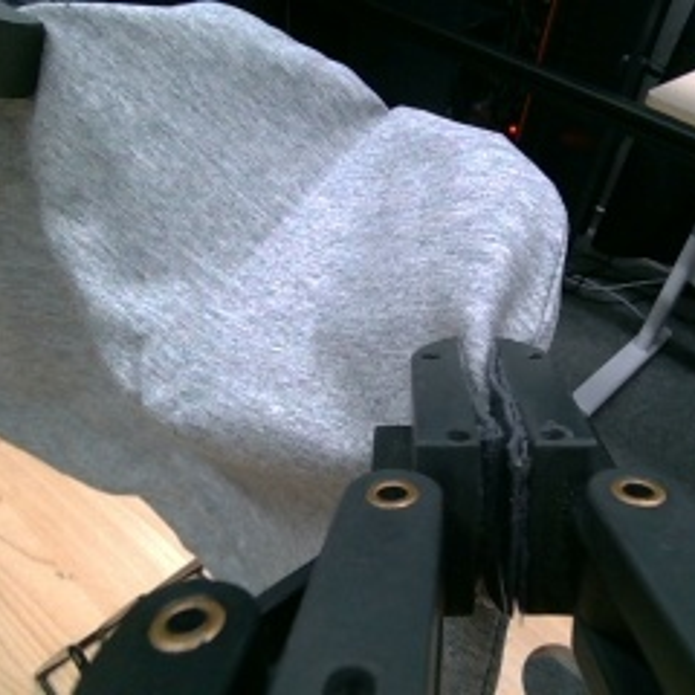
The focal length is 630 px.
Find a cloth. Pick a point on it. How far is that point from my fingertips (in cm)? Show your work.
Where the fingertips would meet: pixel (471, 383), depth ~ 11.2 cm
Cloth: pixel (207, 233), depth ~ 17.1 cm
Ahead = object depth - fingertip depth = 17.1 - 11.2 = 5.9 cm
Right of the fingertips ~ -6.7 cm
Down from the fingertips ~ -3.7 cm
Straight-line distance = sqrt(ahead**2 + right**2 + down**2) = sqrt(5.9**2 + (-6.7)**2 + (-3.7)**2) = 9.7 cm
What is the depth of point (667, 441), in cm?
145.4
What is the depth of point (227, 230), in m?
0.172
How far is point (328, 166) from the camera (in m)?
0.183
